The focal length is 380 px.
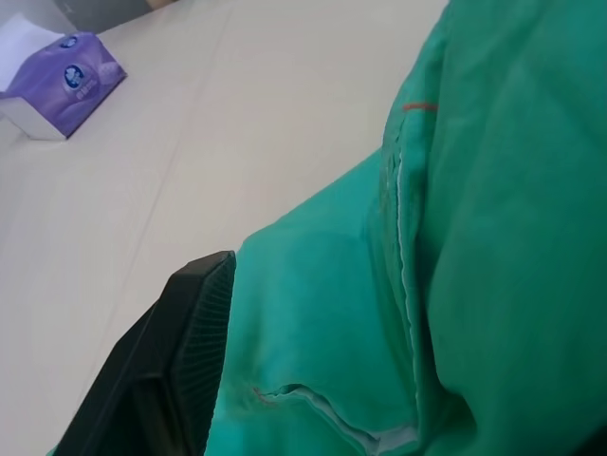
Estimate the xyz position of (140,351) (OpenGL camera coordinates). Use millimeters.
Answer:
(-29, -22, -65)

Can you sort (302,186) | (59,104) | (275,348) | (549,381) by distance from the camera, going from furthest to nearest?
(59,104)
(302,186)
(275,348)
(549,381)

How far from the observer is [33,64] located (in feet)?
1.282

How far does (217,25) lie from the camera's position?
0.439 metres

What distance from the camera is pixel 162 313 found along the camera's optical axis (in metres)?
0.071

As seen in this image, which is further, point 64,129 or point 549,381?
point 64,129

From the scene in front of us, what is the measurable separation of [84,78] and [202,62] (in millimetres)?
136

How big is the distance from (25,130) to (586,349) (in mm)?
543

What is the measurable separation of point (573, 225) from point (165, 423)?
0.286 feet

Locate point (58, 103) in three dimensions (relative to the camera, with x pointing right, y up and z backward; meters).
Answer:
(-0.265, 0.134, -0.392)

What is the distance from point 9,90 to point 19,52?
0.177 feet

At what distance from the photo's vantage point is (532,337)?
76 millimetres

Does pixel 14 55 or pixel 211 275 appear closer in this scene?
pixel 211 275

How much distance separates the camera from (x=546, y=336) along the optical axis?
2.95 inches

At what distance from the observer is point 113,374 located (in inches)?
2.47

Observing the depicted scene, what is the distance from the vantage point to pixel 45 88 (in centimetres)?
38.2

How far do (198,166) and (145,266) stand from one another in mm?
86

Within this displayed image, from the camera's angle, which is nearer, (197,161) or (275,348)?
(275,348)

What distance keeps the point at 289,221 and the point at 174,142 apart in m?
0.198

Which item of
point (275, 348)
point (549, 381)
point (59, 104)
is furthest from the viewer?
point (59, 104)

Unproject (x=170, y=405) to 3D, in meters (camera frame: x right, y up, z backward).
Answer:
(-0.023, -0.030, -0.063)

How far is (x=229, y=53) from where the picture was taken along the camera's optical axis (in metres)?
0.382

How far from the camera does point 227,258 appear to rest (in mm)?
96
